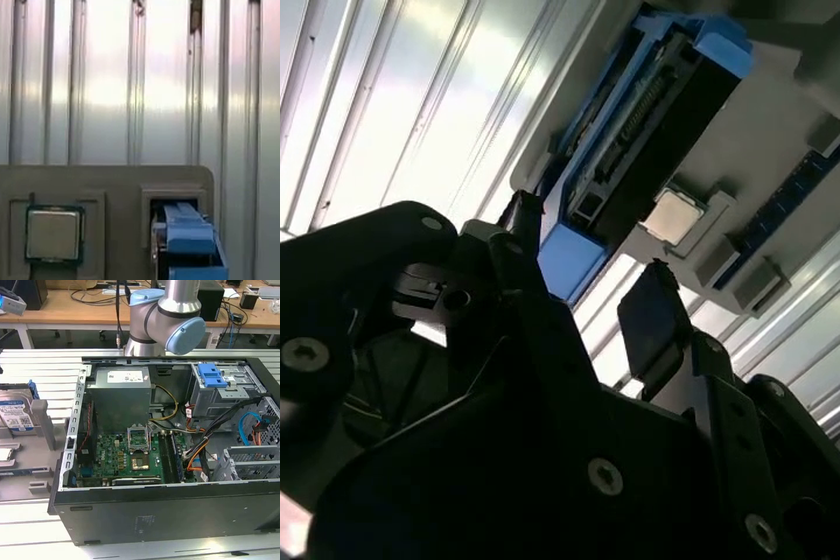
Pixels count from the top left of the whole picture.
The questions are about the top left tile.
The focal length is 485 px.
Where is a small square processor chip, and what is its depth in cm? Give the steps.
Pixel: (53, 235)
Endpoints: (53, 207), (53, 262)
Apparent size = 262 - 207 = 55 px
Real size ≈ 3.4 cm
Depth = focal length · real size / apparent size = 485 · 3.4 / 55 = 30.0 cm
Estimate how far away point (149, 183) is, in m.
0.32
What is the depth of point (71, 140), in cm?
32.9
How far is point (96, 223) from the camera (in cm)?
30.9
